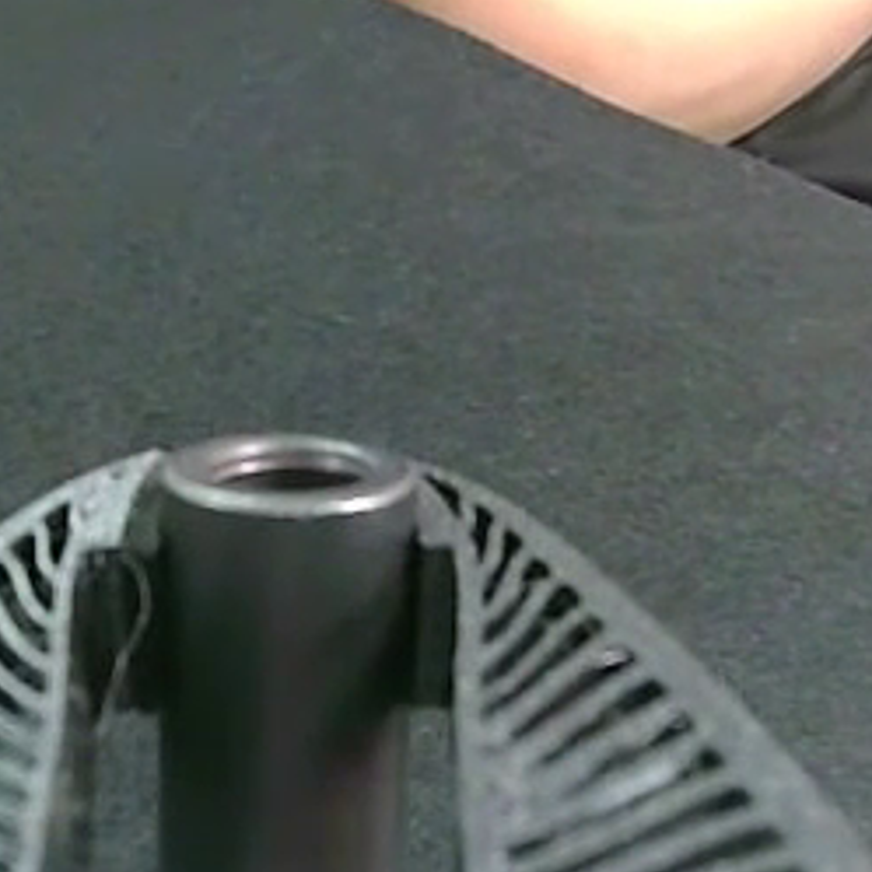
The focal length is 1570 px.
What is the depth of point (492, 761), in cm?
9.7
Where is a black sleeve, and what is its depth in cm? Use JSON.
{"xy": [288, 716], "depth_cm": 12.1}
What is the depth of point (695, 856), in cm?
8.9
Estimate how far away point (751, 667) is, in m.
0.272
